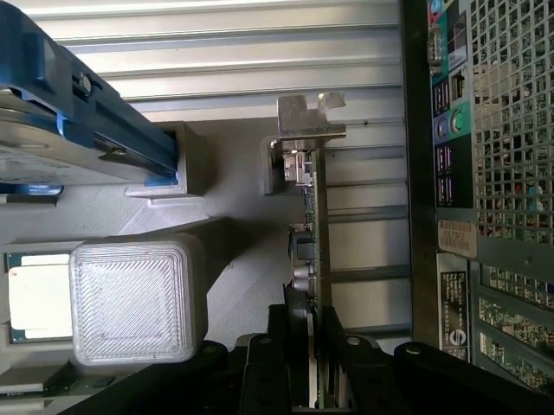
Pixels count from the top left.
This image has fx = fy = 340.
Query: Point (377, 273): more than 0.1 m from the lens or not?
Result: Yes
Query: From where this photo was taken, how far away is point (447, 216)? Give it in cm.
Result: Around 19.4 cm.
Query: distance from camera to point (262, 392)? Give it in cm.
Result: I'd estimate 7.8 cm.
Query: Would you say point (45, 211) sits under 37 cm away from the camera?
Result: Yes
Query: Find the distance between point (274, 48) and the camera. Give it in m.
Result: Somewhere near 0.222 m.
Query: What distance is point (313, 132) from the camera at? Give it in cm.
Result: Close to 12.7 cm.
